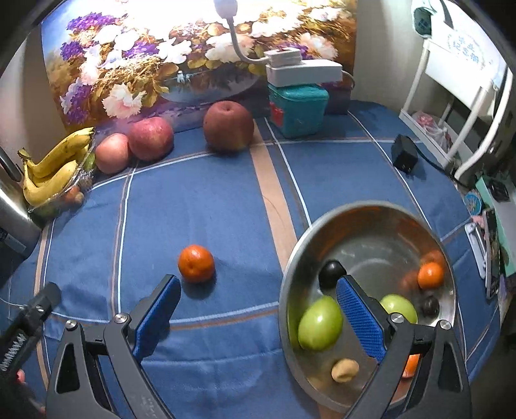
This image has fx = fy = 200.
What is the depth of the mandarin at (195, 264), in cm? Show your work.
Physical size ≈ 3.7 cm
Edge pixels: (193, 244), (198, 283)
Apparent size = sqrt((198 - 193)^2 + (283 - 244)^2) = 39 px
Distance = focal length * physical size / apparent size = 200 * 3.7 / 39 = 19.0 cm
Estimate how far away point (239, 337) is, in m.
0.166
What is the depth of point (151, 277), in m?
0.194
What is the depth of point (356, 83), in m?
0.367
